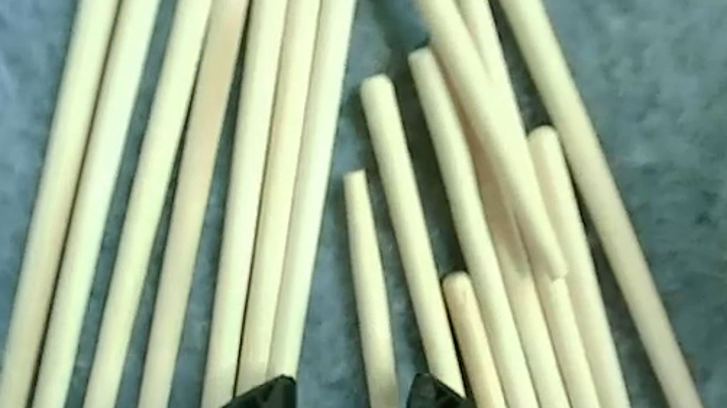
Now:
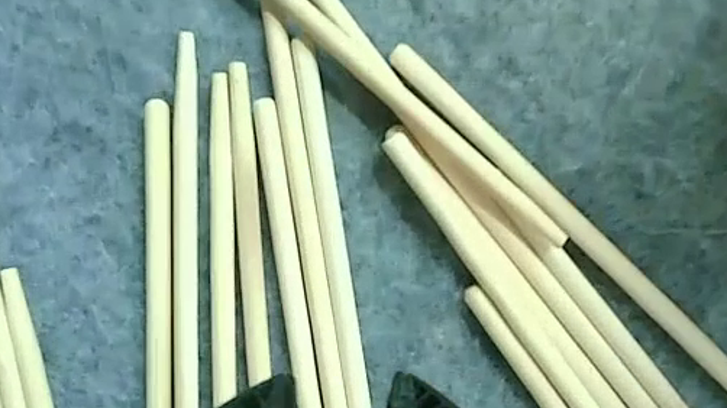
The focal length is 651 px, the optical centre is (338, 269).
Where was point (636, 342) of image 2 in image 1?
[623, 385]
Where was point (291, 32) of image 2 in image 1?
out of view
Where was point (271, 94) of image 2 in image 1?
out of view
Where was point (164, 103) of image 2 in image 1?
out of view
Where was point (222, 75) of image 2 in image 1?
out of view
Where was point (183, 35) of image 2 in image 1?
out of view
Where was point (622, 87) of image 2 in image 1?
out of view
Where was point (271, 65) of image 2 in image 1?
out of view
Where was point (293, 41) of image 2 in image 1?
out of view
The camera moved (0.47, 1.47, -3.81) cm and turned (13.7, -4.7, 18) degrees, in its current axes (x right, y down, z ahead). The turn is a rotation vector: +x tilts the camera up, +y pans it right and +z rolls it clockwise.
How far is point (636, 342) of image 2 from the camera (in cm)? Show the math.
Match in image 1: (623, 385)
Lens distortion: small
With the camera's turn undone = (623, 385) rotated by (-13.7, 4.7, -18) degrees = (758, 446)
Disparity in x = 758 - 636 = 122 px
Pixels from centre = 758 - 338 = 420 px
Depth = (focal length · move right - pixels from centre · move ahead) / disparity = (651 · 0.47 - 420 · (-3.81)) / 122 = (305.97 - (-1600.2)) / 122 = 1906.17 / 122 = 15.6 cm
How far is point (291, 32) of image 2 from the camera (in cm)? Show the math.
Match in image 1: out of view, so can't triangulate
Estimated depth ≈ 15.5 cm
